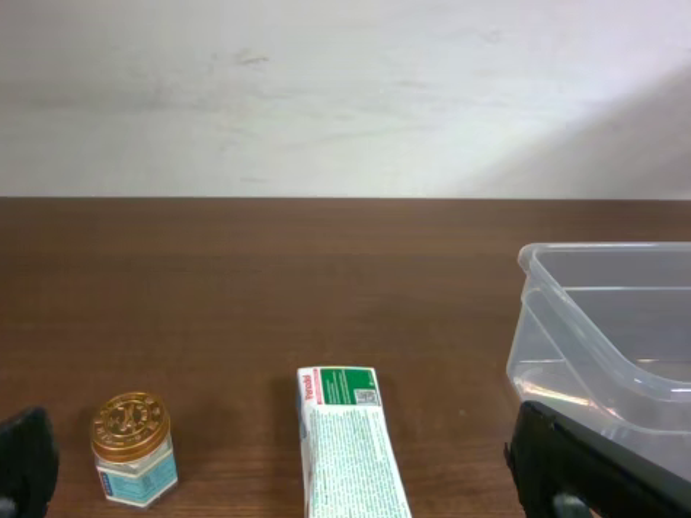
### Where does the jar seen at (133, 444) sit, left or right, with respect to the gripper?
Left, as far as I can tell.

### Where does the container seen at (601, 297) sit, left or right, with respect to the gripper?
Right, as far as I can tell.

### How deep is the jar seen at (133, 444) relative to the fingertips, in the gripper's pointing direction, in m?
0.102 metres more.

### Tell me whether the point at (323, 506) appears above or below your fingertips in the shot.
The point at (323, 506) appears below the fingertips in the shot.

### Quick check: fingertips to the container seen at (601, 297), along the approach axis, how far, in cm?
About 21.0 centimetres, forward only.

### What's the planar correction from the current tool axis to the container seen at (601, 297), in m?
You'd move 0.217 metres to the right and 0.091 metres down.

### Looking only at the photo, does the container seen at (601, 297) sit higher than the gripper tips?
Yes.

